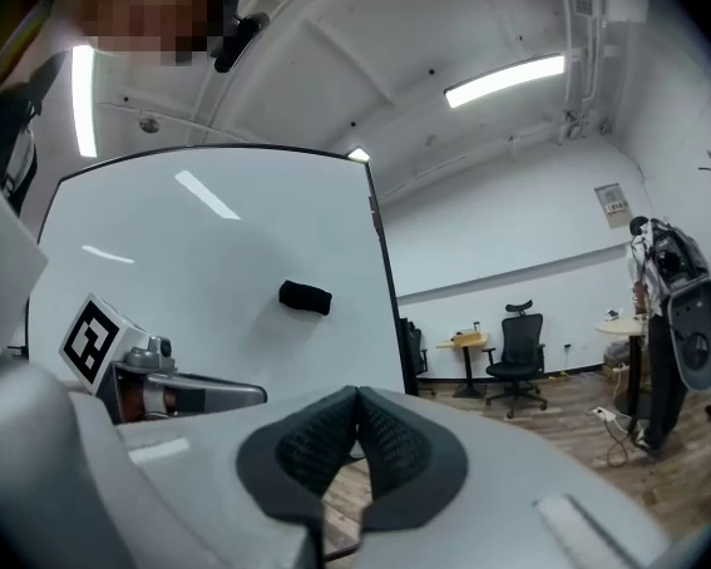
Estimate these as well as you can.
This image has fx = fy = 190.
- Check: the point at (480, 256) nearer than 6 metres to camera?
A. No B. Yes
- B.
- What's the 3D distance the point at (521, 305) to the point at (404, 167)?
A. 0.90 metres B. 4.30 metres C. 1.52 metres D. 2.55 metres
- D.
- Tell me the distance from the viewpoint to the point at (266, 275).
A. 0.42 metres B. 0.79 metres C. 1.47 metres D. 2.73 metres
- A.
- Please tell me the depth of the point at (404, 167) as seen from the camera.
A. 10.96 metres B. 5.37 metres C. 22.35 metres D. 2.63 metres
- D.
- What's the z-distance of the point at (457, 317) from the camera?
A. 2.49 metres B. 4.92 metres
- A.
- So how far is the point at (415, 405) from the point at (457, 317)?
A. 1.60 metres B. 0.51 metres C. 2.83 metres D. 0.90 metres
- C.
